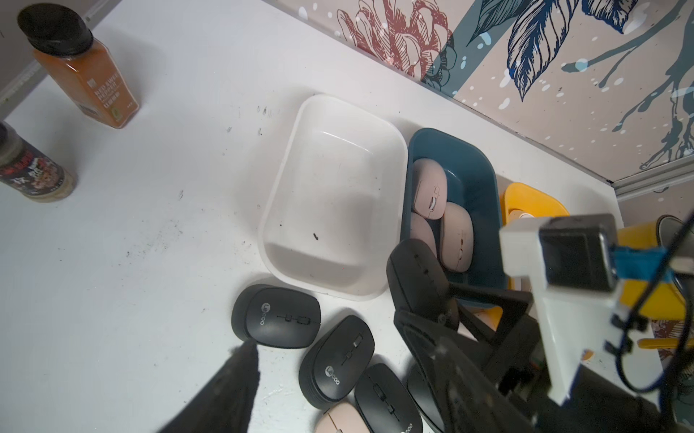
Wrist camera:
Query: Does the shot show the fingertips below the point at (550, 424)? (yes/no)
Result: No.
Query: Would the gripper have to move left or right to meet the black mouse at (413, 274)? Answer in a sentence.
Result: To reach the black mouse at (413, 274), the hand has to go right.
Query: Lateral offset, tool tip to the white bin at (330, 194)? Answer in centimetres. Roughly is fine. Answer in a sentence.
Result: Compared with the fingertips, the white bin at (330, 194) sits off to the side by 2 centimetres to the left.
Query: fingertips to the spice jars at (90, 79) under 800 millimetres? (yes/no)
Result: yes
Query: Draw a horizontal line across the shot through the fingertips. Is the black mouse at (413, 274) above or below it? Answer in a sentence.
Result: In the shot, the black mouse at (413, 274) is above the fingertips.
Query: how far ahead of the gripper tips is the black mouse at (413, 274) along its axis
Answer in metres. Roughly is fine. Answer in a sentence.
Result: In the gripper's forward direction, the gap from the tips to the black mouse at (413, 274) measures 0.10 metres.
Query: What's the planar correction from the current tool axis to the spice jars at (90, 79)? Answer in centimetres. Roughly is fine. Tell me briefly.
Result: Shift 25 centimetres to the left and 9 centimetres up.
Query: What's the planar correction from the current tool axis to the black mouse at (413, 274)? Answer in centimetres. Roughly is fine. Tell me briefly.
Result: Move 6 centimetres to the right and 5 centimetres down.
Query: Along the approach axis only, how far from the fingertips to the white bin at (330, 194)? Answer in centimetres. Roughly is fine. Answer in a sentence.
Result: Looking down the gripper's axis, the fingertips are behind the white bin at (330, 194) by 27 centimetres.
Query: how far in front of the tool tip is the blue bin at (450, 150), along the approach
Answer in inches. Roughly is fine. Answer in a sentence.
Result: The approach-axis offset between the TCP and the blue bin at (450, 150) is 14 inches.
